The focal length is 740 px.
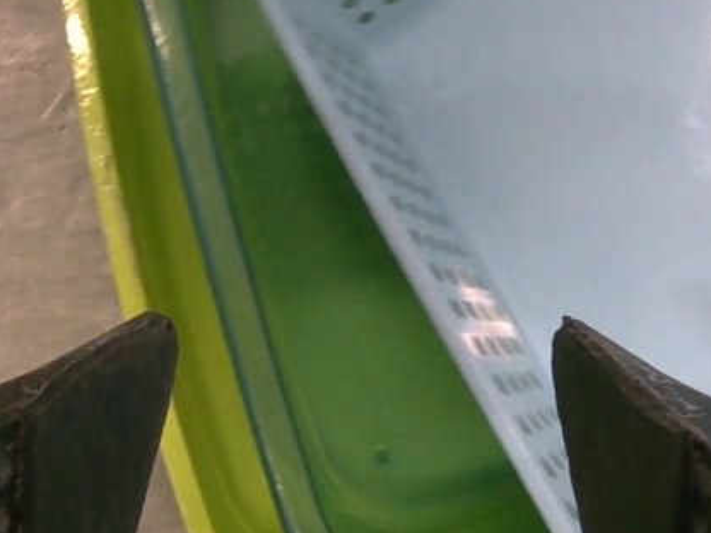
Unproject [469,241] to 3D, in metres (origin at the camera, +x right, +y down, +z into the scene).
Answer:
(0.050, -0.011, 0.318)

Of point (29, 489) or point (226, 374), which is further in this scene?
point (226, 374)

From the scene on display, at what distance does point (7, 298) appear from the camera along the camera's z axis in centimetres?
32.3

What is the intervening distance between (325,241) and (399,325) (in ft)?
0.180

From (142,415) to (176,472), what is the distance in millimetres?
135

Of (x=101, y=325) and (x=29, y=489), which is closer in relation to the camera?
(x=29, y=489)

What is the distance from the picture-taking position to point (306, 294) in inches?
13.97

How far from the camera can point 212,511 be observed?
262 millimetres

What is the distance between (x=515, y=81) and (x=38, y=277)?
0.744 ft

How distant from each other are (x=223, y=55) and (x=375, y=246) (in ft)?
0.386

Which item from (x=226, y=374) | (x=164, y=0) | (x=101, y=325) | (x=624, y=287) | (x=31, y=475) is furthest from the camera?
(x=101, y=325)

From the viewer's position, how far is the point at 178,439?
259mm

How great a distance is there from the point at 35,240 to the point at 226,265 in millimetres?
118

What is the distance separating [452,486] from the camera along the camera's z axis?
35.9 centimetres

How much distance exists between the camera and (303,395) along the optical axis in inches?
13.74

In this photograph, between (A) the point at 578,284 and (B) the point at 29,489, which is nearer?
(B) the point at 29,489

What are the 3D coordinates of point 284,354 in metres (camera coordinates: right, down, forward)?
(-0.032, 0.041, 0.348)

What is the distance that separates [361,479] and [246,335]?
0.128 m

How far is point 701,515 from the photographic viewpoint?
0.077m

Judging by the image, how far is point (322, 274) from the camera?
0.358 metres

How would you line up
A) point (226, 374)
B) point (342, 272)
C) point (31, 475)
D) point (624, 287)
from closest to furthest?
point (31, 475) < point (226, 374) < point (624, 287) < point (342, 272)

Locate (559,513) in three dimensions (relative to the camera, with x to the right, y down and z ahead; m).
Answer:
(0.061, 0.074, 0.219)

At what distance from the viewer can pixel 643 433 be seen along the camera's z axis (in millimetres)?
95
